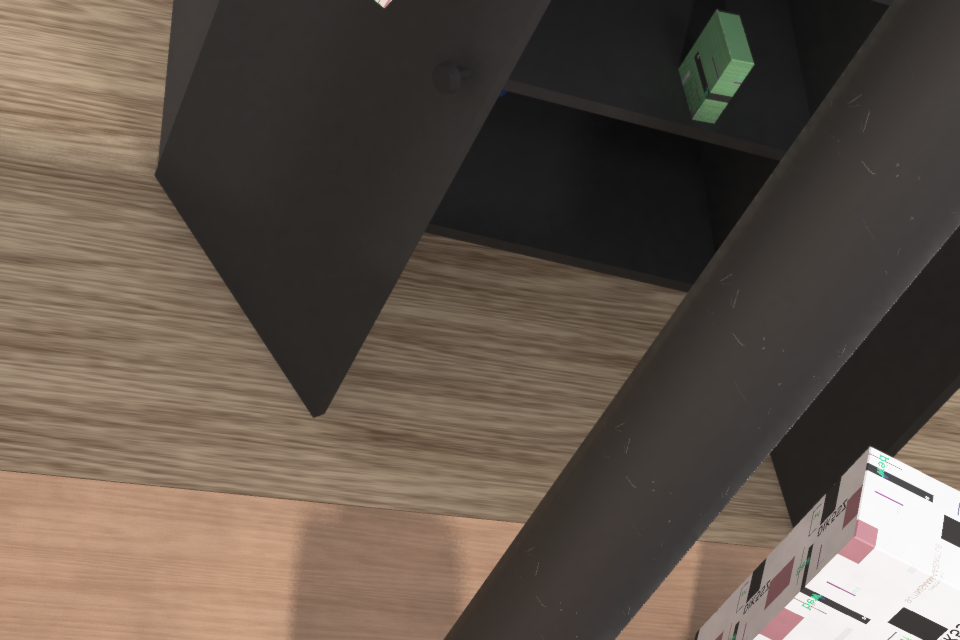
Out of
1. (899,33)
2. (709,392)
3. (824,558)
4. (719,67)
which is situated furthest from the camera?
(719,67)

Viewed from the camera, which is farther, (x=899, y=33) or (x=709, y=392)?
(x=709, y=392)

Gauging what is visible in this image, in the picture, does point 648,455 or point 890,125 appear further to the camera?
point 648,455

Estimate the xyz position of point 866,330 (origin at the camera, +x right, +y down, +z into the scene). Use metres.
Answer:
(0.125, 0.003, 0.621)

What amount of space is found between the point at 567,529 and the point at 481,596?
82 millimetres

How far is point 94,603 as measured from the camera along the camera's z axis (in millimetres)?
1025

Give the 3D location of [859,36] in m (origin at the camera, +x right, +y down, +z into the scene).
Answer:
(0.402, -0.300, 2.040)

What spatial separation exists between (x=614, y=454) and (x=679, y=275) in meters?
1.552

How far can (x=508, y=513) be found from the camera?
1.943 m

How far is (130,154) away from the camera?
2.047m

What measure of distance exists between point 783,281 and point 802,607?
0.450m

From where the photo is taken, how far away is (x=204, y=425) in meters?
1.870

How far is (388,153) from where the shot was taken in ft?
5.598

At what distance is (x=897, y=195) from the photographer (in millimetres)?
569

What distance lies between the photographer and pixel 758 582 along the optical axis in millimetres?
1089

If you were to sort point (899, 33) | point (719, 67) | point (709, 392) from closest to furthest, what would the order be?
point (899, 33) < point (709, 392) < point (719, 67)

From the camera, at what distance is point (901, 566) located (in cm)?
97.5

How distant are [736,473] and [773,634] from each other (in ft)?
1.279

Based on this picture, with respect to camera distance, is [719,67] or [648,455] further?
[719,67]

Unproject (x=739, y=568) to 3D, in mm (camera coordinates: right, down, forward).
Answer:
(163, 156, 1207)

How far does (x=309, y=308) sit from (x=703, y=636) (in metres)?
0.813

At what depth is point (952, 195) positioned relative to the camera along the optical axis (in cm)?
56.7

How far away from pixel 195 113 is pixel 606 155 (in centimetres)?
57.2
